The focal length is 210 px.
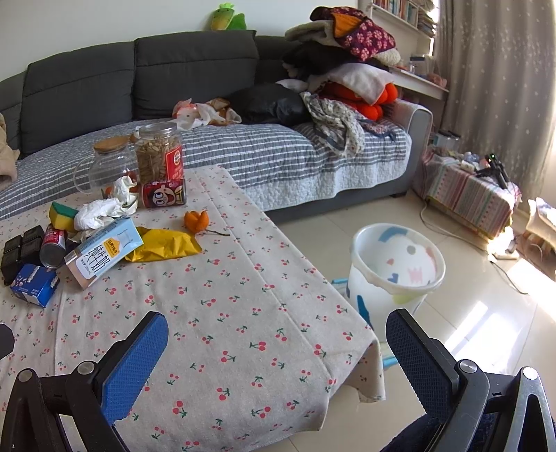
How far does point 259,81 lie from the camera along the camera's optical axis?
1088mm

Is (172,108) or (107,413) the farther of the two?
(172,108)

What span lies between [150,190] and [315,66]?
3.083ft

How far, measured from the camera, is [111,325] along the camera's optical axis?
23.5 cm

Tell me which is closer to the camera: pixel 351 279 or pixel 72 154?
pixel 351 279

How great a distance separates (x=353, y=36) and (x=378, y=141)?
482 millimetres

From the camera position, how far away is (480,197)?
1017 mm

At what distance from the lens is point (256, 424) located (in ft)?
0.590

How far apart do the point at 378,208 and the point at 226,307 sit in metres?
1.116

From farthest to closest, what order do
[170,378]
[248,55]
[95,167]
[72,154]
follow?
[248,55] > [72,154] > [95,167] > [170,378]

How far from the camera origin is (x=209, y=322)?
0.866ft

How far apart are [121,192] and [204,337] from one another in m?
0.320

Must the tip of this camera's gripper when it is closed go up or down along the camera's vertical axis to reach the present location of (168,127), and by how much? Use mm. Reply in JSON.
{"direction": "up", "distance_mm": 251}

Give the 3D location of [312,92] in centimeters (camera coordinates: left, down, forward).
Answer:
(-16.7, -66.4, 105.7)

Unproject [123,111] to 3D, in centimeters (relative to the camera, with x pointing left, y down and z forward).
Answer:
(67.7, -52.9, 85.2)

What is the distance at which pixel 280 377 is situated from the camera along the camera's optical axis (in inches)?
8.56

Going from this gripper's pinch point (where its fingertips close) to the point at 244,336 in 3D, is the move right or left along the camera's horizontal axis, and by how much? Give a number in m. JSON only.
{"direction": "left", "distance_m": 0.037}

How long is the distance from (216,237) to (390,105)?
1.178 m

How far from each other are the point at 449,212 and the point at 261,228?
4.216 ft

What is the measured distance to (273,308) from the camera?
29.0cm

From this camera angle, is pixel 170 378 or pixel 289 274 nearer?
pixel 170 378

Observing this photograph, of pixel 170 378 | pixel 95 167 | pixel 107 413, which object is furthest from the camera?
pixel 95 167

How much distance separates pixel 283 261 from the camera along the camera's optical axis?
14.62 inches

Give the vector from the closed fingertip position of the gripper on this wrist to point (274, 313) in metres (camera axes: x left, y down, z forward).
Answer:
(0.005, 0.060, 0.156)

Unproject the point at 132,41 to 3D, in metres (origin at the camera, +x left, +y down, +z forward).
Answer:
(0.692, -0.905, 0.778)

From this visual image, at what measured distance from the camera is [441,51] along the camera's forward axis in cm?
158.8

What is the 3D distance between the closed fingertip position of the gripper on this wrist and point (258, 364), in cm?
14.1
